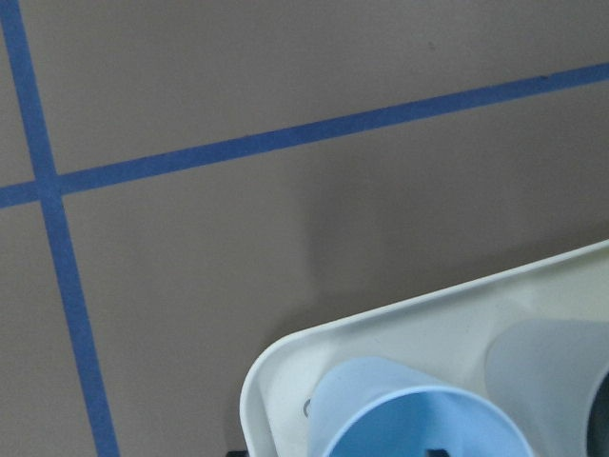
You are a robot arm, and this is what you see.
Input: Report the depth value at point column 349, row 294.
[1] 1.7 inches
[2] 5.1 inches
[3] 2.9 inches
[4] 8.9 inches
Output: [4]
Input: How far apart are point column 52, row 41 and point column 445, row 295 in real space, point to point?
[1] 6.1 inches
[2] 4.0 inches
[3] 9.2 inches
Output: [3]
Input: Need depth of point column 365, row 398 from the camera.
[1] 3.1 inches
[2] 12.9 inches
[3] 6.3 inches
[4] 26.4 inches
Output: [3]
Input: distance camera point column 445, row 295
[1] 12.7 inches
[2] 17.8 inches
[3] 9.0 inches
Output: [3]
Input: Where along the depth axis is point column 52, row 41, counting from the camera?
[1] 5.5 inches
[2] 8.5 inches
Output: [2]
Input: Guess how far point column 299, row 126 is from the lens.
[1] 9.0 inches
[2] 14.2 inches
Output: [1]
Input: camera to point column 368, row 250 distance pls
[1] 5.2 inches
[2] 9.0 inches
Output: [2]
